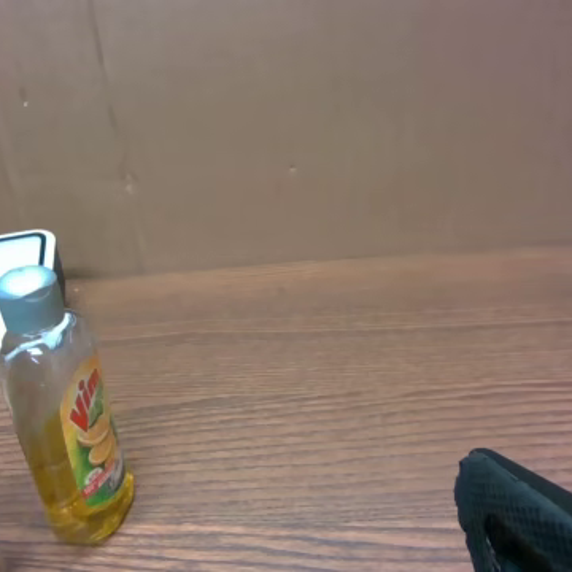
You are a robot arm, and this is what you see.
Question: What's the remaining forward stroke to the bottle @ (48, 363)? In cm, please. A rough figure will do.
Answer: 15 centimetres

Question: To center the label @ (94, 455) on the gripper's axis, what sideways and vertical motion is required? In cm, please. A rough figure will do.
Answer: 7 centimetres left / 13 centimetres down

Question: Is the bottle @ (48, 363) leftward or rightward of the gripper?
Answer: left

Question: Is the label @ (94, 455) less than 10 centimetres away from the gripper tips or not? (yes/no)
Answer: no

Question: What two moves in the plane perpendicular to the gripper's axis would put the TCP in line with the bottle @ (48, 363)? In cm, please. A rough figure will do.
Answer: 8 centimetres left / 7 centimetres down

